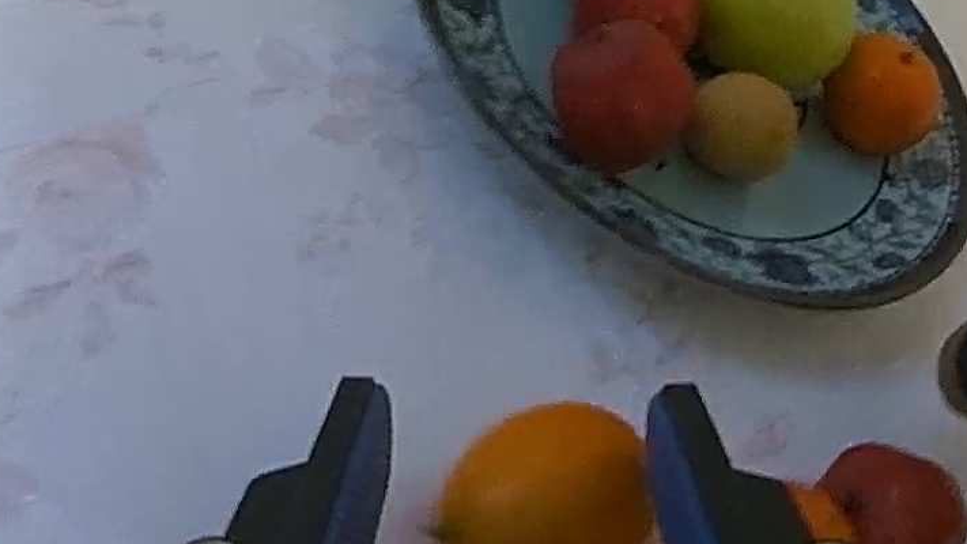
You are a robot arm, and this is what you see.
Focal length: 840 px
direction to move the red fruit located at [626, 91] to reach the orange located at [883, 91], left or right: right
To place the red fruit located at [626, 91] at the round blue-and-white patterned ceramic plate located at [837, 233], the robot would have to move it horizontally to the right in the image.
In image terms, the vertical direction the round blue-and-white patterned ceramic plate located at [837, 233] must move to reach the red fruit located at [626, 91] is up.
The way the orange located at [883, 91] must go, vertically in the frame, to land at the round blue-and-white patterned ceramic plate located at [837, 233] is down.
